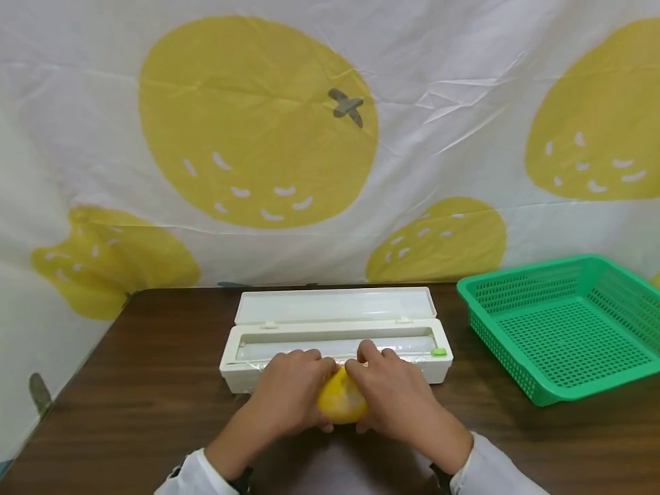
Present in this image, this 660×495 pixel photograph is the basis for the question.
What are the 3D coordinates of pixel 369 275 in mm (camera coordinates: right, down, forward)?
(83, 64, 728)

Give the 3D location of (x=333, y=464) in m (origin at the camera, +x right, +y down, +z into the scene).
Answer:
(0.005, 0.335, 0.493)

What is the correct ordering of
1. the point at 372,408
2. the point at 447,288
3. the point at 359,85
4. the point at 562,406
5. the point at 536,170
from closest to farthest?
the point at 372,408, the point at 359,85, the point at 562,406, the point at 536,170, the point at 447,288

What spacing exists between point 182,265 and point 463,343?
555 mm

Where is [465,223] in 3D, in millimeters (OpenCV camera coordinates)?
(271, -54, 683)

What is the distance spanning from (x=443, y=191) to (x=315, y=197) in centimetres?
22.9

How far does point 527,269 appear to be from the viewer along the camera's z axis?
2.173ft

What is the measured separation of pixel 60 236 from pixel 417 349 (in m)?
0.567

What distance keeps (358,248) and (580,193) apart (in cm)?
45.0

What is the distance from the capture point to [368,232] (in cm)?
63.9

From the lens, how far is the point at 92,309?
0.642 meters

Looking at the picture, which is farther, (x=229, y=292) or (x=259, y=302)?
(x=229, y=292)

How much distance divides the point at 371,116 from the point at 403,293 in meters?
0.326

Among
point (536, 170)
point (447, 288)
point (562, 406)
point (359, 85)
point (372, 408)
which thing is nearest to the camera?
point (372, 408)

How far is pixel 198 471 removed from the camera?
348 millimetres

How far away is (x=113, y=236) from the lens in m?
0.641

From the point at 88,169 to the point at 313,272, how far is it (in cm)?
40.1

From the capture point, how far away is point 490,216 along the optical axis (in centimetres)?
68.1

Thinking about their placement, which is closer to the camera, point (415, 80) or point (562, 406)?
point (415, 80)

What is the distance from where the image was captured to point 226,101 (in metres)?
0.468

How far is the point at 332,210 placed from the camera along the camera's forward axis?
0.588m

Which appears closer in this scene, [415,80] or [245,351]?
[415,80]

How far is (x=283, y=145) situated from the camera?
1.637 feet
